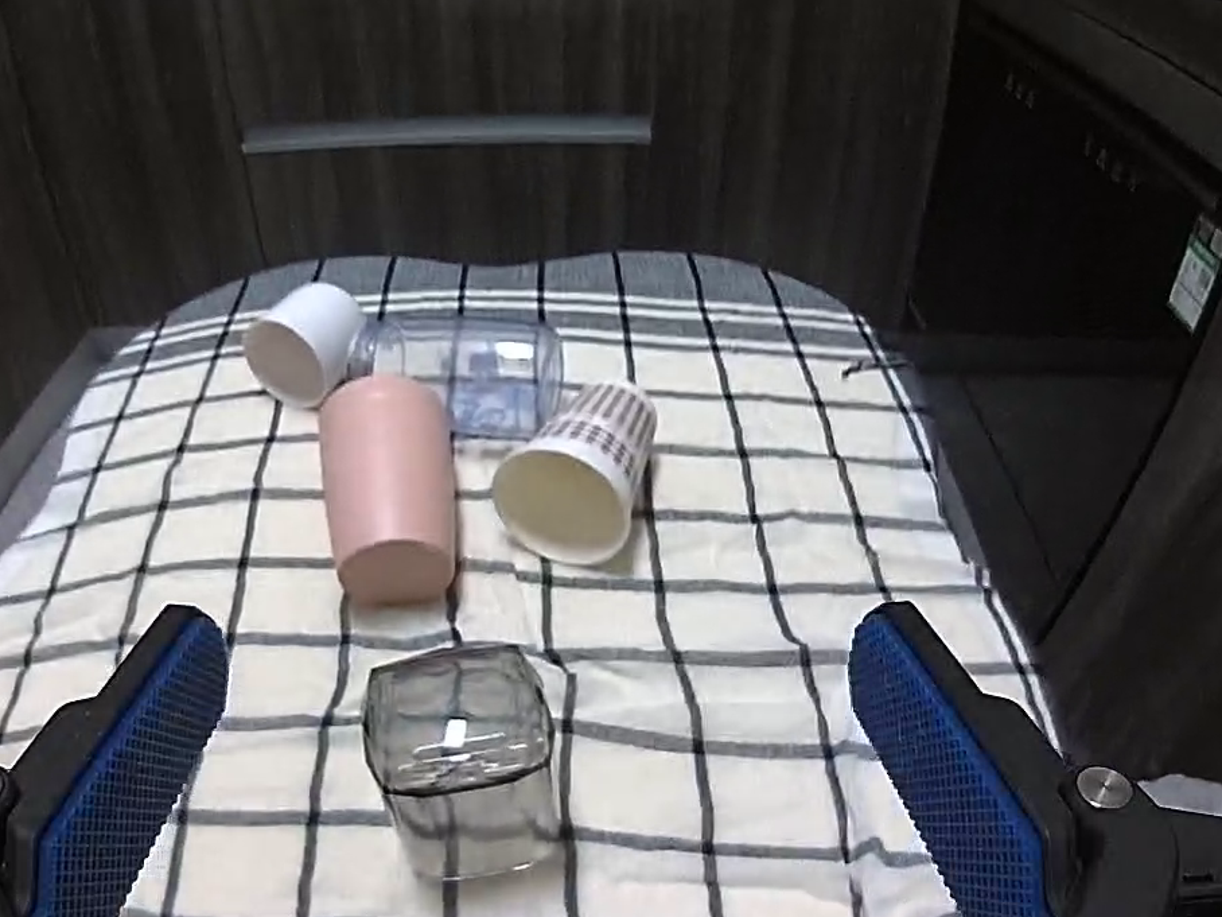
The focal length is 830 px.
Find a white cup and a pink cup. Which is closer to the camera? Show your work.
White cup: at (296, 349), depth ~ 52.0 cm
Pink cup: at (378, 427), depth ~ 43.0 cm
Compare the depths: 43.0 < 52.0
Answer: pink cup
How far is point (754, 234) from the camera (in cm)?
119.4
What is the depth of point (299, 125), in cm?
113.5
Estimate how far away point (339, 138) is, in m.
1.141
